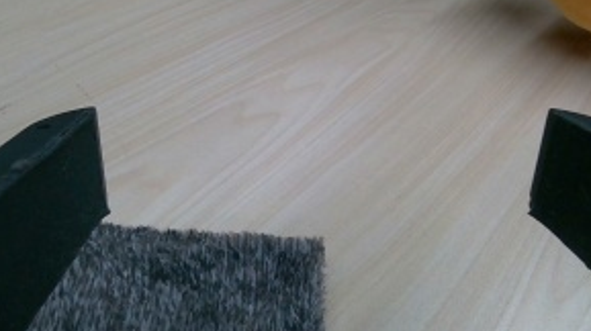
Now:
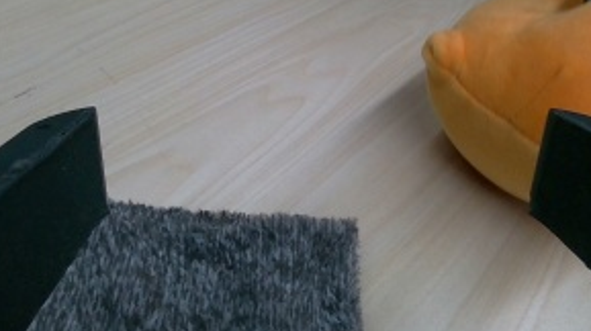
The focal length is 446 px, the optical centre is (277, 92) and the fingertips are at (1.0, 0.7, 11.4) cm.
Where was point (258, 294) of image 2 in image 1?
[219, 315]
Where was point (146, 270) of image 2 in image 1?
[109, 291]
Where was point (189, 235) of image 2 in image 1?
[154, 256]
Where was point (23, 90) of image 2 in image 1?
out of view
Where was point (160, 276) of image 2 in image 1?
[123, 298]
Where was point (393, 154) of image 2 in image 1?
[366, 170]
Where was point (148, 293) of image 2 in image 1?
[109, 315]
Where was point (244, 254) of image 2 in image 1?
[209, 274]
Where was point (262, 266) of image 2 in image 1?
[225, 287]
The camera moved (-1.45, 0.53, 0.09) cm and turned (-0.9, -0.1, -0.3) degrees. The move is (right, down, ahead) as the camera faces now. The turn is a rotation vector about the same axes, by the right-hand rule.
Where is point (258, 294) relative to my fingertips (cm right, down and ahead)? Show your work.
Same point in image 1: (219, 315)
Lens distortion: small
Corrected for the turn = (219, 315) rotated by (0.9, 0.1, 0.3) degrees = (219, 306)
Disparity in x = 219 - 258 = -39 px
Pixels from centre = 219 - 277 = -58 px
Depth = (focal length × move right - pixels from centre × move ahead) / disparity = (446 × (-1.45) - (-58) × 0.09) / (-39) = (-646.7 - (-5.22)) / (-39) = -641.48 / (-39) = 16.4 cm
Right of the camera = (x - centre x) × depth / focal length = (258 - 277) × 16.4 / 446 = -0.7 cm
Down from the camera = (y - centre y) × depth / focal length = (294 - 92) × 16.4 / 446 = 7.4 cm
From the fingertips = (right, down, depth) - fingertips = (-0.7, 7.4, 16.4) - (1.0, 0.7, 11.4) = (-1.7, 6.7, 5.0) cm
Between the fingers? no
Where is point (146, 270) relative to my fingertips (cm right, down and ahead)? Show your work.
Same point in image 1: (109, 291)
Lens distortion: small
Corrected for the turn = (109, 291) rotated by (0.9, 0.1, 0.3) degrees = (110, 282)
Disparity in x = 110 - 146 = -36 px
Pixels from centre = 110 - 277 = -167 px
Depth = (focal length × move right - pixels from centre × move ahead) / disparity = (446 × (-1.45) - (-167) × 0.09) / (-36) = (-646.7 - (-15.03)) / (-36) = -631.67 / (-36) = 17.5 cm
Right of the camera = (x - centre x) × depth / focal length = (146 - 277) × 17.5 / 446 = -5.1 cm
Down from the camera = (y - centre y) × depth / focal length = (270 - 92) × 17.5 / 446 = 7.0 cm
From the fingertips = (right, down, depth) - fingertips = (-5.1, 7.0, 17.5) - (1.0, 0.7, 11.4) = (-6.1, 6.3, 6.1) cm
Between the fingers? no
